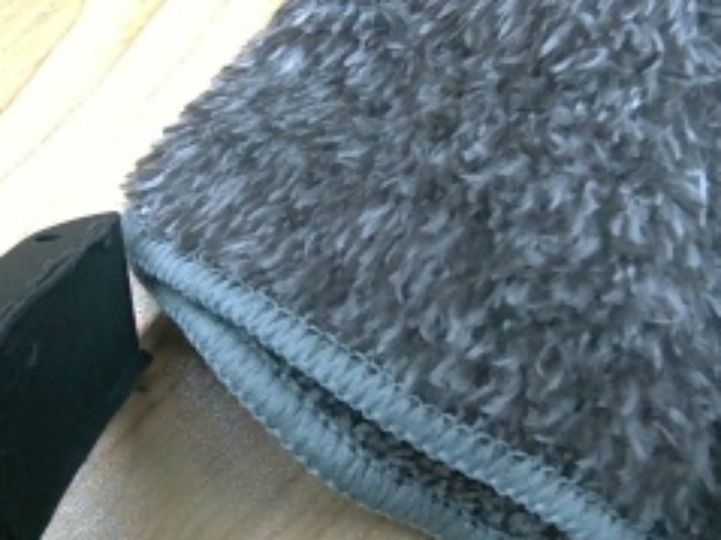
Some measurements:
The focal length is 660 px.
1. I want to know how far the spot at (689,209) is from the camera. Give it in inches. Return JSON.
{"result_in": 3.6}
2. Depth estimate for the spot at (381,357), please. Give it in inches. Return JSON.
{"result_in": 3.8}
3. How far away from the viewer does the spot at (31,532) sit? Give it in inches. Return JSON.
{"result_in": 2.8}
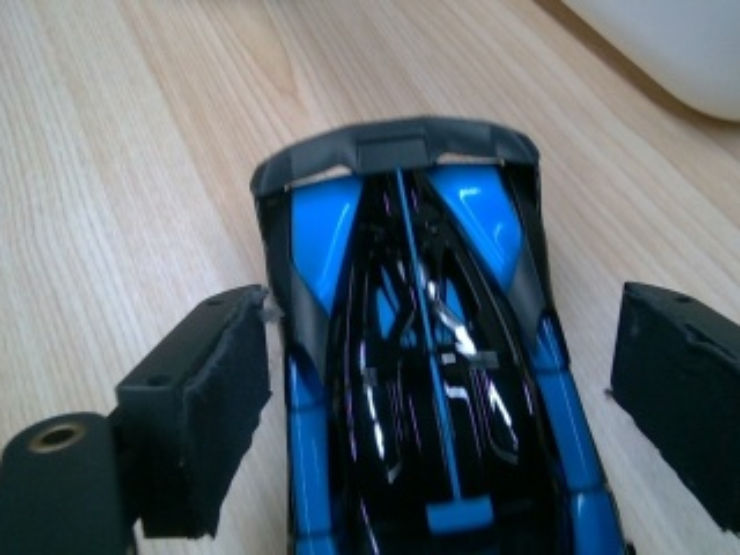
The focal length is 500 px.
4. I want to know how far the blue toy car near (417,348) is from the camera. Give it in inches. Return JSON.
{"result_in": 4.1}
5. Depth estimate for the spot at (248,299), please. Give it in inches. Return JSON.
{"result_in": 3.5}
6. How far away from the viewer does the spot at (604,375) sit? Give it in inches. Return JSON.
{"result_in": 5.1}
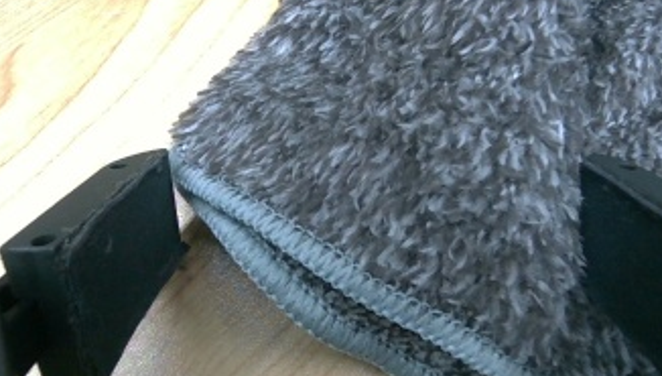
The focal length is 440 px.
7. I want to know how far the cloth near (431,94) is from the camera. Give it in inches. Return JSON.
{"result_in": 4.0}
8. Depth estimate for the spot at (29,267), please. Give it in inches. Return JSON.
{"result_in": 2.4}
9. How far away from the viewer does the spot at (200,165) sit? Give it in inches. Return JSON.
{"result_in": 3.5}
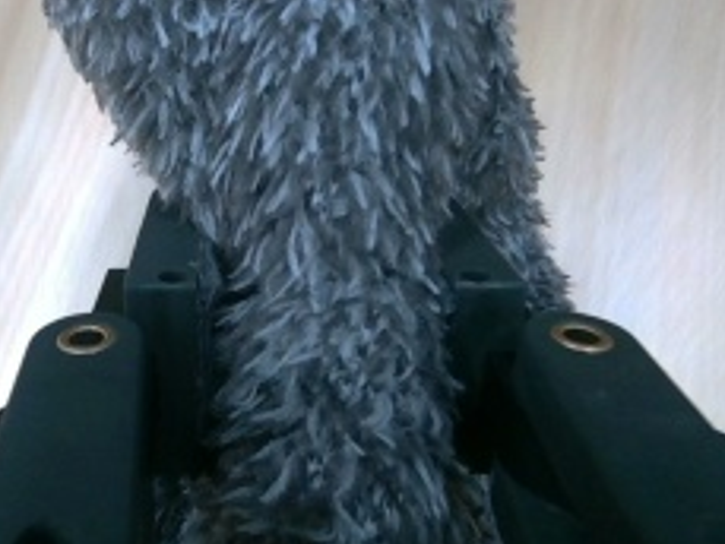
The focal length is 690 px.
10. I want to know how far the spot at (527,340) is from the camera. Give it in inches. Return JSON.
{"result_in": 3.1}
11. Depth estimate for the cloth near (324,74), please. Give it in inches. Return JSON.
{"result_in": 3.3}
12. How far away from the viewer does the spot at (571,162) sit? Give it in inches. Return JSON.
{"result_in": 6.6}
